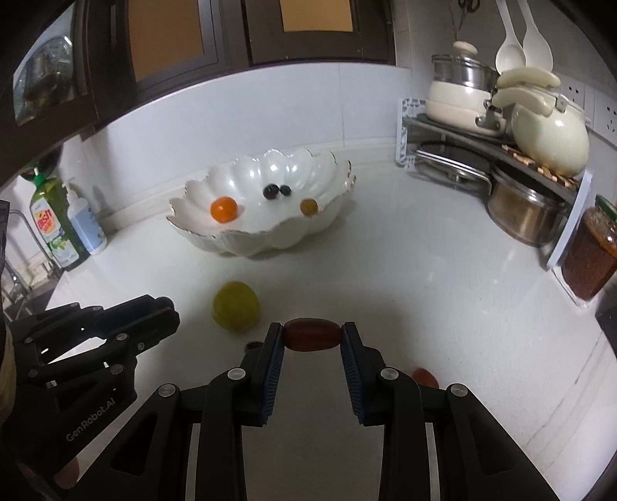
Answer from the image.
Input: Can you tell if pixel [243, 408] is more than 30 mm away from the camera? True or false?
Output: True
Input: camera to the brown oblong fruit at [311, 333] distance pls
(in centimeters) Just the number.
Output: 11.4
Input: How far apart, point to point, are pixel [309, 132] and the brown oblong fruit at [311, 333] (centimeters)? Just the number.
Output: 45.4
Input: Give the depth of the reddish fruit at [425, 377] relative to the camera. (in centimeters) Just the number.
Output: 15.7
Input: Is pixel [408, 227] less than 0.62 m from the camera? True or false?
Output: True
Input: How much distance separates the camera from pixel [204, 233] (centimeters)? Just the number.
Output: 32.3
